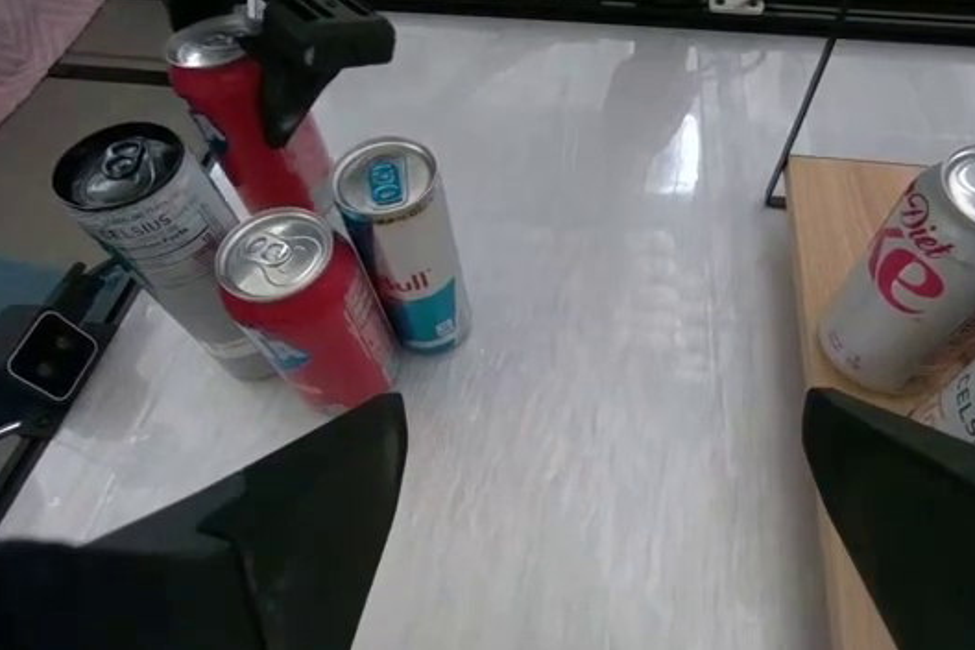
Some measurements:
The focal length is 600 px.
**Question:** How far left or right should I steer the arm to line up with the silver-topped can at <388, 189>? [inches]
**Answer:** left 3.3 inches

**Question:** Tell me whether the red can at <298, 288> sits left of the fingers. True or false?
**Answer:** true

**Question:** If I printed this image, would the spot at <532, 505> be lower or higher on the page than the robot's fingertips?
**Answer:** lower

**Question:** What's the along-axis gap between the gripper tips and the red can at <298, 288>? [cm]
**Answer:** 16.1 centimetres

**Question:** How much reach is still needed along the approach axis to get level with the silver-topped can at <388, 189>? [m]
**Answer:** 0.192 metres

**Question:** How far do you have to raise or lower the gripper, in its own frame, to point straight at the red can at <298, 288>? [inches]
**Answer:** down 0.9 inches

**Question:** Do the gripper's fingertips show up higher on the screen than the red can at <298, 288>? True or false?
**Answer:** false

